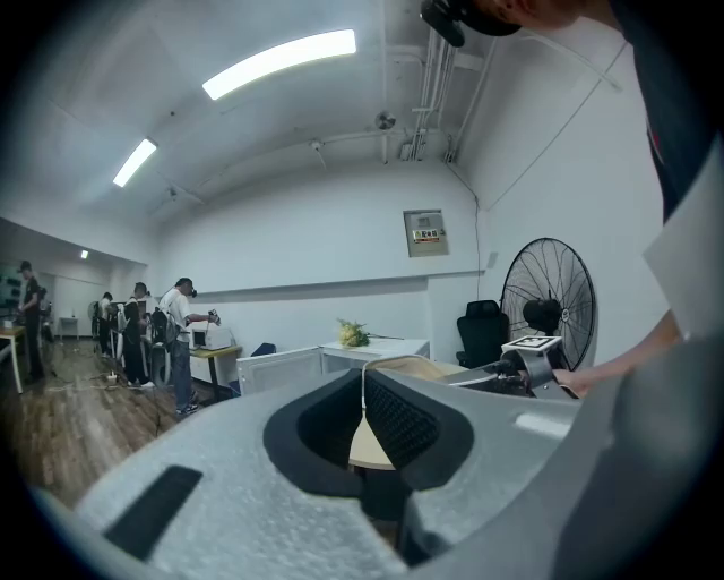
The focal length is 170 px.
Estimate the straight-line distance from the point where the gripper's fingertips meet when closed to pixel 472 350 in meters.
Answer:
1.793

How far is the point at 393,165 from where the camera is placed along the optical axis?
1915 mm

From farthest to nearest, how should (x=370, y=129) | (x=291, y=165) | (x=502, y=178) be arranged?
(x=291, y=165)
(x=370, y=129)
(x=502, y=178)

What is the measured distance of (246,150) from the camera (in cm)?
153.9

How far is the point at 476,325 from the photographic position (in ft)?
4.817

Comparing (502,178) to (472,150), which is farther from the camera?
(472,150)

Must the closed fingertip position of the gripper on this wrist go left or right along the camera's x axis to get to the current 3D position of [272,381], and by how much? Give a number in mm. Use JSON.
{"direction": "left", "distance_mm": 357}

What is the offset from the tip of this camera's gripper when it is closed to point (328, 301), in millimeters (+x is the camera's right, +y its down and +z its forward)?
(-383, 115, 1788)

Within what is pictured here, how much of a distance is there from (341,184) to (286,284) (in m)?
1.401

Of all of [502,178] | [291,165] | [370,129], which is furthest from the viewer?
[291,165]

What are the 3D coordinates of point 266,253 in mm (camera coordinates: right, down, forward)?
(-1178, -417, 1930)

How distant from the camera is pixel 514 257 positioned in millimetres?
1258

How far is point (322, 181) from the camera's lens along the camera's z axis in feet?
6.466

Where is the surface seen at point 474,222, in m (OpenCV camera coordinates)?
(1.317, -0.753, 1.719)

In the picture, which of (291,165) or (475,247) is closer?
(475,247)

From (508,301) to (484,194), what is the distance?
119.3cm

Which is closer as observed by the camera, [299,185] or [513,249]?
[513,249]

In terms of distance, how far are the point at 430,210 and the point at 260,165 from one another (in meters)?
2.286

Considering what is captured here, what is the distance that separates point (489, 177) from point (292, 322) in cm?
272.1

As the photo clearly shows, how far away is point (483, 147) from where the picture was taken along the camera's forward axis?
4.227 ft

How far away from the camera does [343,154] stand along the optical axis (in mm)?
1851

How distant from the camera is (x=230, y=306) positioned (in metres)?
2.005

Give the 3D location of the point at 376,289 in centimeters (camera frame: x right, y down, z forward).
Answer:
(15.7, 2.7, 187.0)

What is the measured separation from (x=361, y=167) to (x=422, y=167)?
79.3cm

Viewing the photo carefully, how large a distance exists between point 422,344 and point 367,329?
3.933 ft

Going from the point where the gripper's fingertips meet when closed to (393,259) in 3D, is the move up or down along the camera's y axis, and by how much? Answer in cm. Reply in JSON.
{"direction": "up", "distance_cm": 33.7}

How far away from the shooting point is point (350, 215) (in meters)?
1.878
